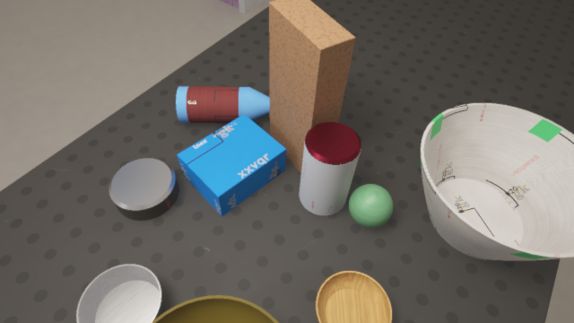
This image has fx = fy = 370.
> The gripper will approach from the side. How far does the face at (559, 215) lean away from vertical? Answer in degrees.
23
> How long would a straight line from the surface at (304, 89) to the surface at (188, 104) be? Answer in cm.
21.4
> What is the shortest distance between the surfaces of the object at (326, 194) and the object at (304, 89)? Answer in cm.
0.5
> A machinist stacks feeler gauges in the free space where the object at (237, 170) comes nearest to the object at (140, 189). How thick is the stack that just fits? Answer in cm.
1.2
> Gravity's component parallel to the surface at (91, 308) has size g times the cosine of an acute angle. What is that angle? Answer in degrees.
10
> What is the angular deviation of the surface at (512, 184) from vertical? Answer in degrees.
24
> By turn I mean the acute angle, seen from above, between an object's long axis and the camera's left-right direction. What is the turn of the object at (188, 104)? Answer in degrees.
1
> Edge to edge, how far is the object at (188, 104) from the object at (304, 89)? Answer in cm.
1.0
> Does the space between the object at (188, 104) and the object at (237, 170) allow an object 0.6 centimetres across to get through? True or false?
true
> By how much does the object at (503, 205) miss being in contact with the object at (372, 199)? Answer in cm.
4.0
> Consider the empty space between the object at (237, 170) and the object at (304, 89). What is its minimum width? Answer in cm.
1.6
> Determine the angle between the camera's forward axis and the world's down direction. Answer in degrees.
38
